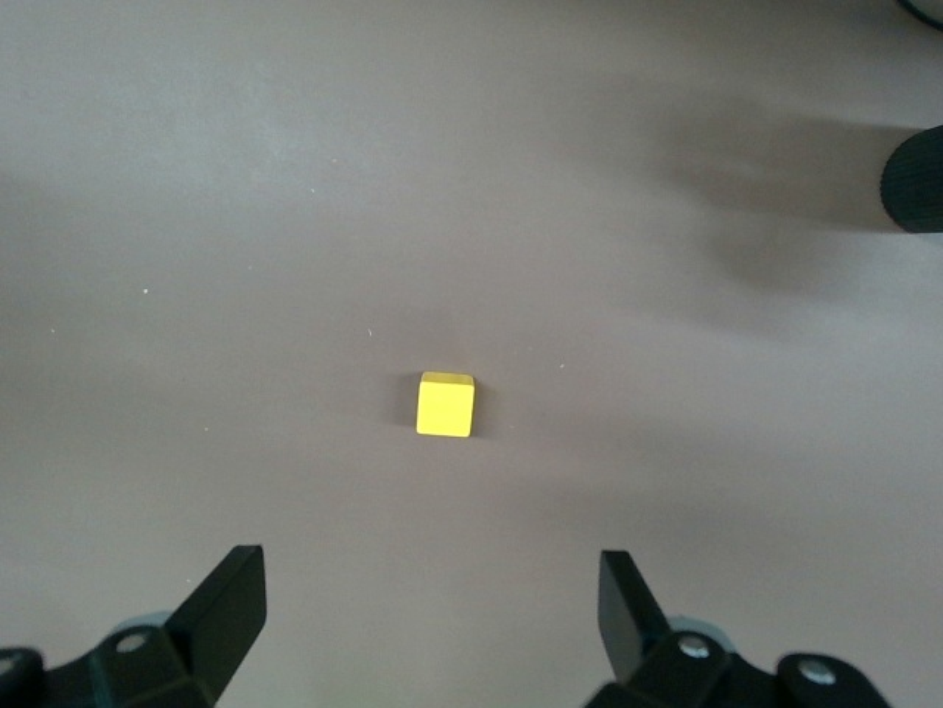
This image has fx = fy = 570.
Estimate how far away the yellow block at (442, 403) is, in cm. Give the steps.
True size ≈ 4.8 cm
Opposite edges: (419, 402), (472, 406)
Size in pixels = √((472 - 419)² + (406 - 402)²) = 53 px
Depth = focal length · true size / size in pixels = 570 · 4.8 / 53 = 51.6 cm
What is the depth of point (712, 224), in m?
0.539
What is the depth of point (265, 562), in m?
0.597
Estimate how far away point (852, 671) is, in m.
0.096
